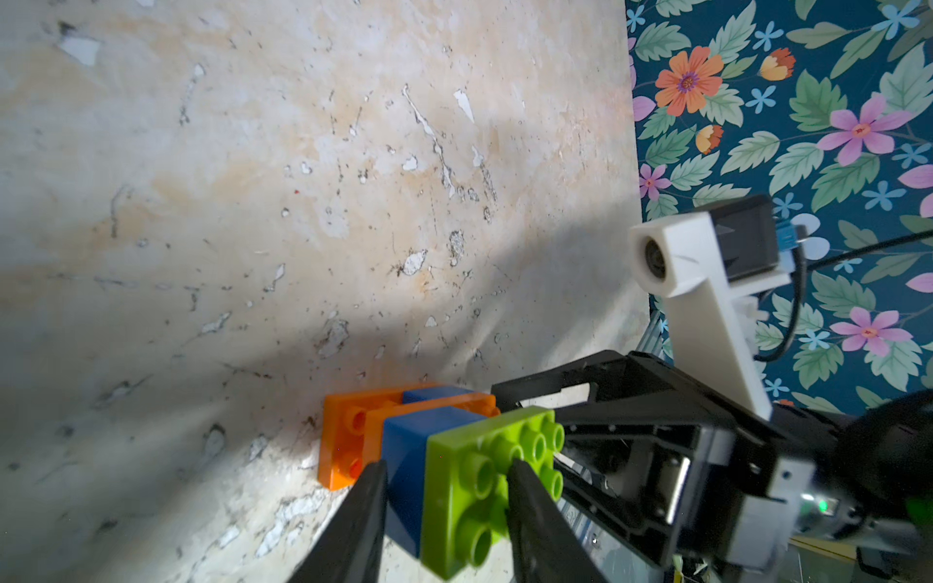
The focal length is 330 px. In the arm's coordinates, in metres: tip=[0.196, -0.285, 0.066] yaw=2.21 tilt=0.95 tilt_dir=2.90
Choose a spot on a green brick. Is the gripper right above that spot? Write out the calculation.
Green brick: pixel (471, 452)
Spot straight below the gripper: (450, 477)
Offset right in the image ≈ -0.006 m (measured parallel to the ground, though from here the point appears right of the landing spot)
Offset up in the image ≈ 0.012 m
Image right, in the arm's axes = (cos(yaw), sin(yaw)) = (cos(2.21), sin(2.21)) = (-0.597, 0.803)
Image up, in the arm's axes = (-sin(yaw), cos(yaw)) = (-0.803, -0.597)
Move = offset right × image right + offset up × image up = -0.006 × (-0.597, 0.803) + 0.012 × (-0.803, -0.597) = (-0.006, -0.012) m
Goal = tip + move = (0.196, -0.285) + (-0.006, -0.012) = (0.190, -0.297) m
Length of the move = √((-0.006)² + (-0.012)²) = 0.013 m
Lined up (within 0.02 m)? 0.013 < 0.02, so yes
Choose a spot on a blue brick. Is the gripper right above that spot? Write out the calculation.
Blue brick: pixel (409, 450)
Spot straight below the gripper: (450, 477)
Offset right in the image ≈ -0.014 m
Offset up in the image ≈ 0.011 m
Image right, in the arm's axes = (cos(yaw), sin(yaw)) = (cos(2.21), sin(2.21)) = (-0.597, 0.803)
Image up, in the arm's axes = (-sin(yaw), cos(yaw)) = (-0.803, -0.597)
Move = offset right × image right + offset up × image up = -0.014 × (-0.597, 0.803) + 0.011 × (-0.803, -0.597) = (0.000, -0.018) m
Goal = tip + move = (0.196, -0.285) + (0.000, -0.018) = (0.196, -0.303) m
Length of the move = √(0.000² + (-0.018)²) = 0.018 m
Lined up (within 0.02 m)? 0.018 < 0.02, so yes
